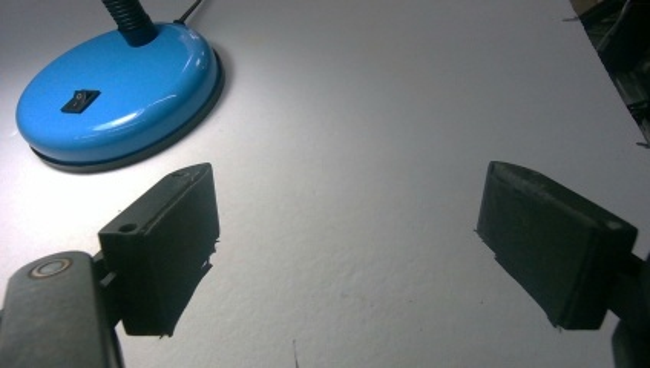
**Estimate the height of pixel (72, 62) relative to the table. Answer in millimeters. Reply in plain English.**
Measured up from the table, pixel (72, 62) is at 26 mm.

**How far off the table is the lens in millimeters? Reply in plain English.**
The lens's height over the table is 141 mm.

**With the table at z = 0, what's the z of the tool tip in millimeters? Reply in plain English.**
The tool tip's height over the table is 47 mm.

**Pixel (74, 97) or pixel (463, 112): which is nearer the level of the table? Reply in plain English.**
The one that's lower is pixel (463, 112).

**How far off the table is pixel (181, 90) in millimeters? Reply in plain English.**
Measured up from the table, pixel (181, 90) is at 20 mm.

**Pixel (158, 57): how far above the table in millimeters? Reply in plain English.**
Relative to the table, the height of pixel (158, 57) is 25 mm.

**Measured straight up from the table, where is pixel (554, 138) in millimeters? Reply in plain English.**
Relative to the table, the height of pixel (554, 138) is 0 mm.

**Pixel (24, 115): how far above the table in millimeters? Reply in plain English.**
Relative to the table, the height of pixel (24, 115) is 24 mm.

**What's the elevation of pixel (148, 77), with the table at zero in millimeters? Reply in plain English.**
Relative to the table, the height of pixel (148, 77) is 24 mm.

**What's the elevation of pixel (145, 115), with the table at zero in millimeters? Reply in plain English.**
Measured up from the table, pixel (145, 115) is at 20 mm.

